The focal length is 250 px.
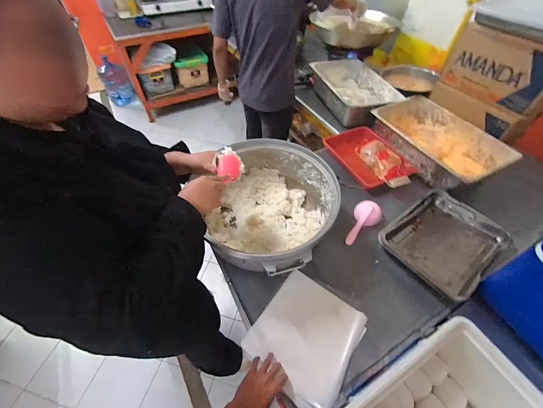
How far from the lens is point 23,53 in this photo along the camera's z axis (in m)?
0.347

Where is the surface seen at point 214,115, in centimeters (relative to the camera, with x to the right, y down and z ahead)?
(-60.9, -94.8, 269.7)

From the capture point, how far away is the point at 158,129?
2379mm

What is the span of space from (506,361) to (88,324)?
3.142 feet

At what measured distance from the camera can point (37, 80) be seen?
0.375 m

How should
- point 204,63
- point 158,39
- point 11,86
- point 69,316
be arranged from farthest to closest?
point 204,63 → point 158,39 → point 69,316 → point 11,86

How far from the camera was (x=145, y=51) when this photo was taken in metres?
2.166

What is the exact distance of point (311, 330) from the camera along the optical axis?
2.367 ft

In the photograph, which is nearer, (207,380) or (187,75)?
(207,380)

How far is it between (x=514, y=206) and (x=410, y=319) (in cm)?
64.9

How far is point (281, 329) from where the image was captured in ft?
2.364

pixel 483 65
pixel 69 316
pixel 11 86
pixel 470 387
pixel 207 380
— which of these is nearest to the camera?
pixel 11 86

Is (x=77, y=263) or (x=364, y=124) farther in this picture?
(x=364, y=124)

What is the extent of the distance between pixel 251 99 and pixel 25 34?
1.083 m

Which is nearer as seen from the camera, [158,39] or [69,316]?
[69,316]

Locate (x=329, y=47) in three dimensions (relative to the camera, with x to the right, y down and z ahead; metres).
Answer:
(0.368, -0.995, 1.609)

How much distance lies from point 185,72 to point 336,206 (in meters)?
2.378

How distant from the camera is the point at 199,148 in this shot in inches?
78.41

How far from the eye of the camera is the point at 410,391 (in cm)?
67.6

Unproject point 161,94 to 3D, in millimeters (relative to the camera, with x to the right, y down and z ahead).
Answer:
(-1089, -1079, 2487)

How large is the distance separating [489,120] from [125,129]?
136.7 centimetres

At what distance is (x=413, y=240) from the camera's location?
2.852 feet

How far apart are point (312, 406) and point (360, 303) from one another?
0.303m
